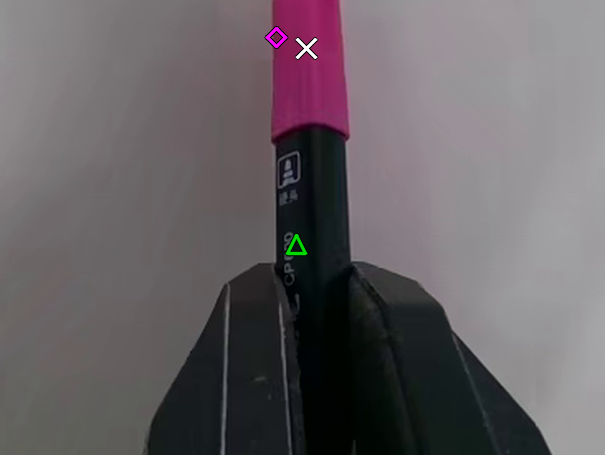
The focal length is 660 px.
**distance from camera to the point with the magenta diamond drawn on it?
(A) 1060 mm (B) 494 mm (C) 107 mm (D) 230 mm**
C

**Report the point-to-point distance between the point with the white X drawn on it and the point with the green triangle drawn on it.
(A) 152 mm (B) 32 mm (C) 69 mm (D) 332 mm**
B

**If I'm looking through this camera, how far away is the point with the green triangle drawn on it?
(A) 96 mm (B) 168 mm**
A

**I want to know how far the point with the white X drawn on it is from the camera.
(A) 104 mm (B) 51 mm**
A

